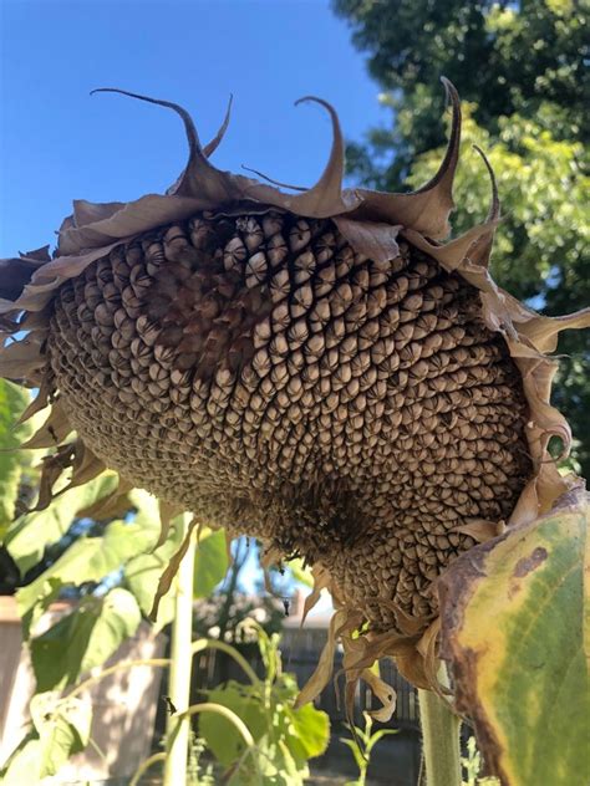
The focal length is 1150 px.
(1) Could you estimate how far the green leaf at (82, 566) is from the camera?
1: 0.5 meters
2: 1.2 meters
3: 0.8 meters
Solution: 2
